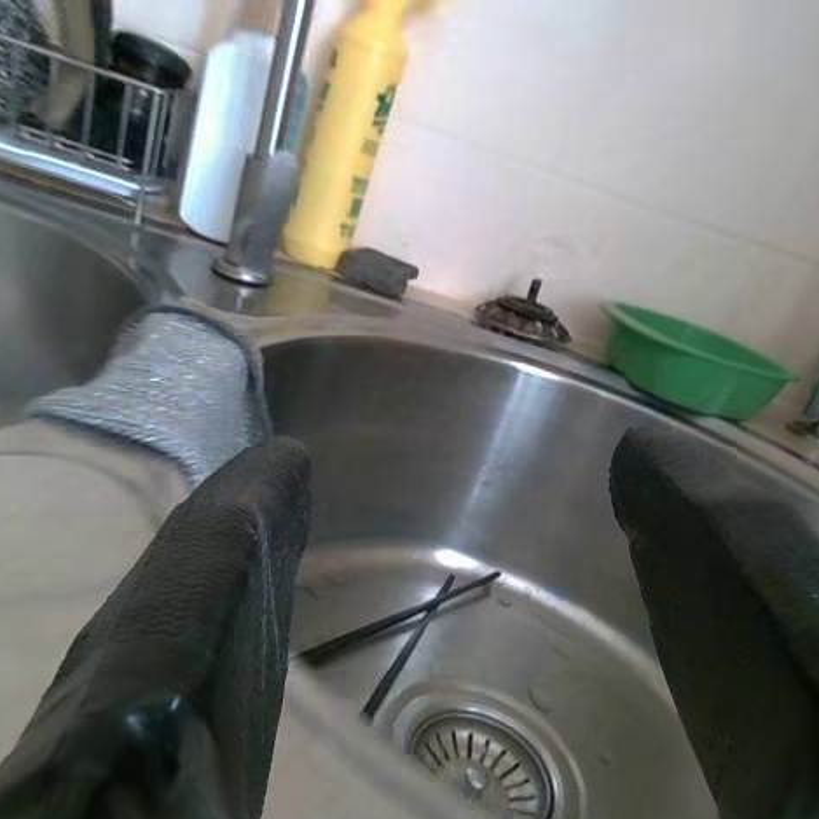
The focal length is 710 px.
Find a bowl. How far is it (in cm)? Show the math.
Pixel: (687, 365)
Edges: (612, 337), (774, 397)
Span in pixels = √((774 − 612)² + (397 − 337)²) = 173 px
Real span ≈ 12.5 cm
Depth = focal length × real span / span in pixels = 710 × 12.5 / 173 = 51.3 cm
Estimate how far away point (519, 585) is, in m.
0.519
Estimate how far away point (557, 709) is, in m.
0.454
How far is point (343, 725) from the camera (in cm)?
14.9
